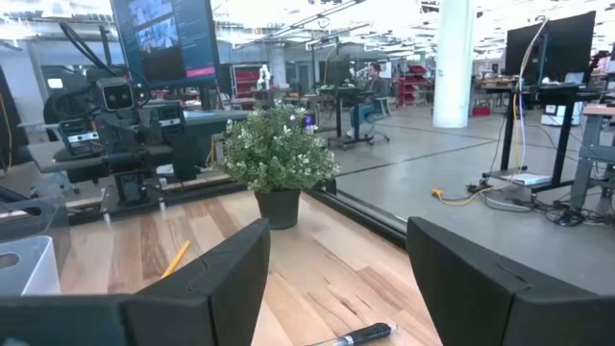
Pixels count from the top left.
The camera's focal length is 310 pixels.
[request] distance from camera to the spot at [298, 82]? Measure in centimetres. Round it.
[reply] About 505 centimetres.
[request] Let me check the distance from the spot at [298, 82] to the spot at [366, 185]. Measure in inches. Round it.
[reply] About 98 inches.
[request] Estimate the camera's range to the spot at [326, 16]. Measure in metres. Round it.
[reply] About 4.92 metres.
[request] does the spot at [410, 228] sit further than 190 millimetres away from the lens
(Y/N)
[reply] N.
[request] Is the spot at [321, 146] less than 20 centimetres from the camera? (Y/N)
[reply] N.
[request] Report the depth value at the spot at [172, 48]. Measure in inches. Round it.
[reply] About 44 inches.
